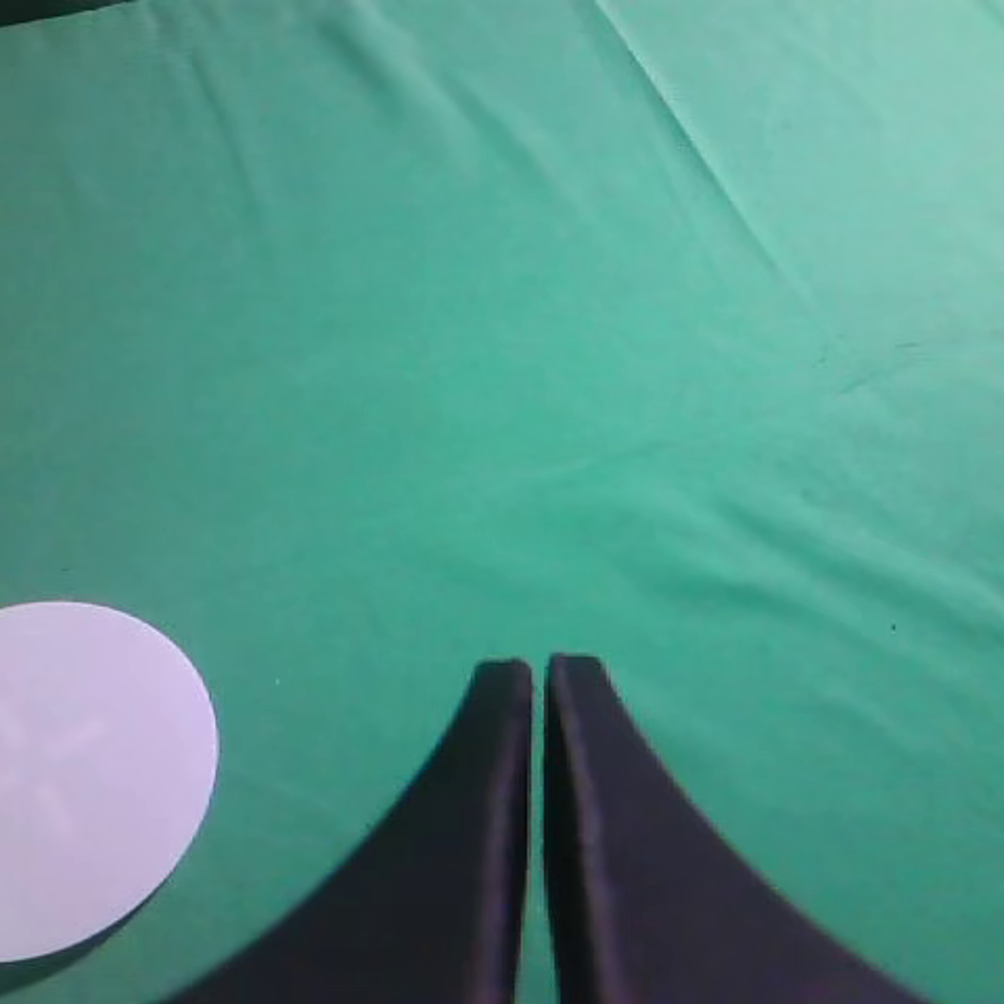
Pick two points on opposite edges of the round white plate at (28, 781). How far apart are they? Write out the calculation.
Real span: about 11.8 cm
Edge pixels: (38, 603), (38, 956)
Apparent span = 956 - 603 = 353 px
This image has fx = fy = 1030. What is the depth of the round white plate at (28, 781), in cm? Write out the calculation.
Depth = focal length * real span / apparent span = 1030 * 11.8 / 353 = 34.4 cm
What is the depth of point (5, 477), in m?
0.415
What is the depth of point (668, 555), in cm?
41.0
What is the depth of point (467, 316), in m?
0.471
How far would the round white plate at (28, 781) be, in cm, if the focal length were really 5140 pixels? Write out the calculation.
Depth = focal length * real span / apparent span = 5140 * 11.8 / 353 = 171.8 cm
